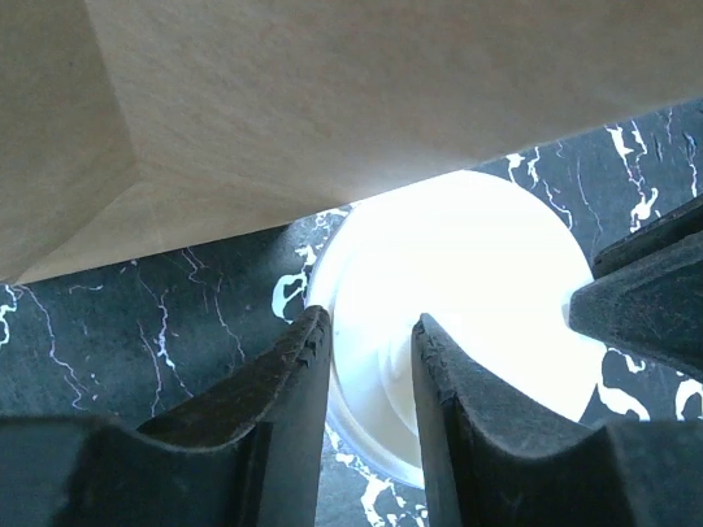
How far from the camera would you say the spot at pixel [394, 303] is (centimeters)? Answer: around 14.7 cm
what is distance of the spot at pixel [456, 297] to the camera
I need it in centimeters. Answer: around 15.0 cm
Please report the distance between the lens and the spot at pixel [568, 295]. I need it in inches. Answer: around 6.1 in
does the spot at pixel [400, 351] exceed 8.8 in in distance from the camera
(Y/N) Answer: N
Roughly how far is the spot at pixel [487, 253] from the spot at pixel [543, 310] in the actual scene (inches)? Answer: around 0.9 in
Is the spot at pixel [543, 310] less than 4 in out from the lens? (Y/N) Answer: N
